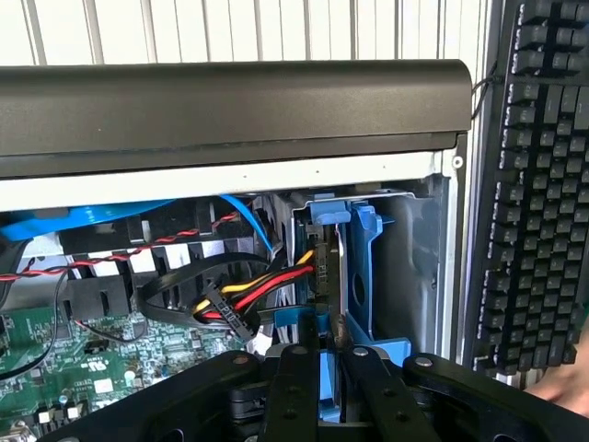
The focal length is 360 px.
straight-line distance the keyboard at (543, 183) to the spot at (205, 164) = 12.6 in
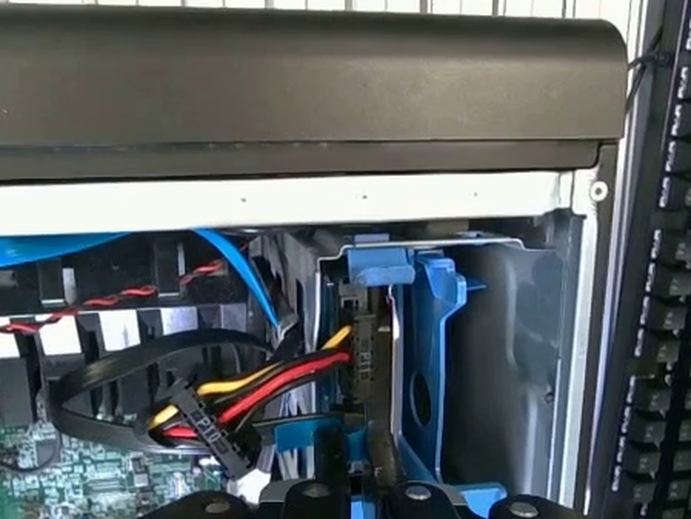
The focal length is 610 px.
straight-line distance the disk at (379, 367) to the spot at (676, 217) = 9.5 in
